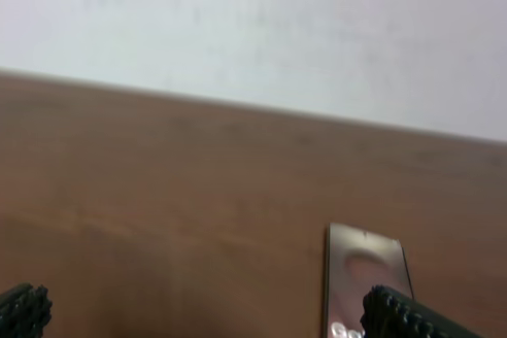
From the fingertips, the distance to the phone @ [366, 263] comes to 27.8cm.
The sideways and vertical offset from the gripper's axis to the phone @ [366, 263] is 15.6cm to the right and 13.6cm down.
